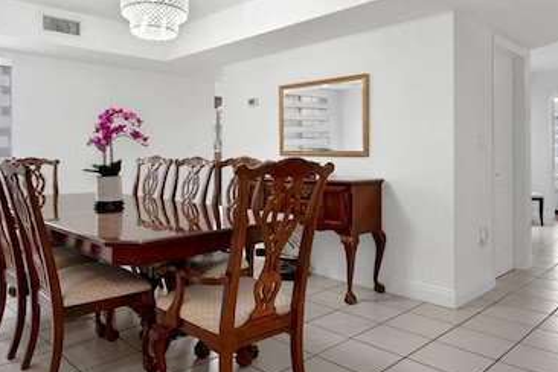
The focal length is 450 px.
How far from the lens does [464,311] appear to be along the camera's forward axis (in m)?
3.40

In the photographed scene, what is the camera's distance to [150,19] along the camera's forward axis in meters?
2.85

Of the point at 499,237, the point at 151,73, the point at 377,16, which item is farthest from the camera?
the point at 151,73

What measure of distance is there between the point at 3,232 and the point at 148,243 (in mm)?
1057

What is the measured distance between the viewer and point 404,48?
3610 millimetres

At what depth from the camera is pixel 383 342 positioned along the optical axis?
280cm

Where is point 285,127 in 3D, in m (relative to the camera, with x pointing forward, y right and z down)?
(4.52, 0.05, -0.60)

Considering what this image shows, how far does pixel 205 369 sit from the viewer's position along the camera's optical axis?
2.37 m

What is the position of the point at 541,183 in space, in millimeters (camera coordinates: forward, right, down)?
(7527, 4088, -67)

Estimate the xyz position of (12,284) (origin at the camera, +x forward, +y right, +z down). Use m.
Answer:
(2.41, -1.47, 0.54)

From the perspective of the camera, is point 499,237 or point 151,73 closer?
point 499,237

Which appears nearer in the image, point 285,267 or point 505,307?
point 505,307

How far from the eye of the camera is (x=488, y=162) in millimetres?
3952

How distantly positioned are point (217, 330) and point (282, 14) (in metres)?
2.71

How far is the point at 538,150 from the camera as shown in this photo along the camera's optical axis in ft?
24.9

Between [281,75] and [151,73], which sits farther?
[151,73]

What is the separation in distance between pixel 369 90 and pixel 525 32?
146 centimetres

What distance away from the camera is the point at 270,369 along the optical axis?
240 centimetres

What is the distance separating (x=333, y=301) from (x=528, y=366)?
1340 millimetres

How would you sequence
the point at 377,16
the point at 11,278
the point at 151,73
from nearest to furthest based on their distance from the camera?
1. the point at 11,278
2. the point at 377,16
3. the point at 151,73

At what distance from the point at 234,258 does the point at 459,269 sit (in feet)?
7.80

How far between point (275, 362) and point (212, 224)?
83cm

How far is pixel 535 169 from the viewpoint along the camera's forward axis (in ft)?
25.0
